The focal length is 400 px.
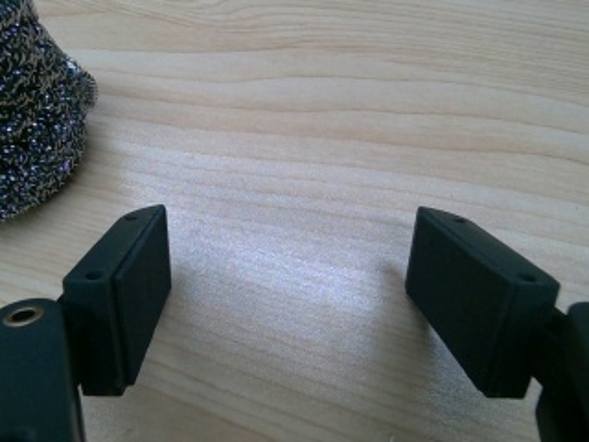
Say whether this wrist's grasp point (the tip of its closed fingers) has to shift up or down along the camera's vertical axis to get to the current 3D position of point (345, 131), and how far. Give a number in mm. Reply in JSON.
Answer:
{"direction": "up", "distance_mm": 37}

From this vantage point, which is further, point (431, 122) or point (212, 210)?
point (431, 122)

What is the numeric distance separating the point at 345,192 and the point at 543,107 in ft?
0.272

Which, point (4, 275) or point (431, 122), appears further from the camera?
point (431, 122)

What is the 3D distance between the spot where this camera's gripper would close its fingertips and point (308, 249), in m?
0.006

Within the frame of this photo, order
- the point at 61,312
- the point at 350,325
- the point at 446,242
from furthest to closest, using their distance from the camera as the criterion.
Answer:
1. the point at 350,325
2. the point at 446,242
3. the point at 61,312

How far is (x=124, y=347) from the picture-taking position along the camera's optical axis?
6.5 centimetres

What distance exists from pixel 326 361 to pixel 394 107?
9.0 centimetres

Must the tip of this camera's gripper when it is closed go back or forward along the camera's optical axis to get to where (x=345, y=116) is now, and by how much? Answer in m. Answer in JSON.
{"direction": "forward", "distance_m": 0.027}

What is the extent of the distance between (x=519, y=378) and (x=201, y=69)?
0.132 metres

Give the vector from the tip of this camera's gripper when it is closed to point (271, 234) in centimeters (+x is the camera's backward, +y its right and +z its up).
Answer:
(-0.3, -0.5, 0.2)

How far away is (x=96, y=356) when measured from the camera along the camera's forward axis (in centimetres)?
6.3

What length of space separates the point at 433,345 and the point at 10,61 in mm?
121

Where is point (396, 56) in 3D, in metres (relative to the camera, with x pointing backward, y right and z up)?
(-0.157, 0.039, 0.063)

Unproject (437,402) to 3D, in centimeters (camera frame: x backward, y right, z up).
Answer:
(-9.9, 3.4, -4.3)

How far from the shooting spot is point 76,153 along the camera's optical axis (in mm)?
111

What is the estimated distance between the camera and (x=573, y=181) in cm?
13.5

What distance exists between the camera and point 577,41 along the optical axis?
0.169 meters

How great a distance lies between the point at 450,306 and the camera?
0.271 feet

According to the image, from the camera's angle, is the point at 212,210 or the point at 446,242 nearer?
the point at 446,242

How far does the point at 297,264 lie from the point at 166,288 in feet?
0.118

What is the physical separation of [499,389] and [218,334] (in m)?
0.062

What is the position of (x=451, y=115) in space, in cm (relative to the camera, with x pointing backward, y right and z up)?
(-14.4, 5.4, 3.7)

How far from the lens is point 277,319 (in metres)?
0.105

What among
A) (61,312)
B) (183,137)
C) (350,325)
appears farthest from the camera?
(183,137)

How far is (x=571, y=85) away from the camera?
157 millimetres

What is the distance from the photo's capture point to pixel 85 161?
122 mm
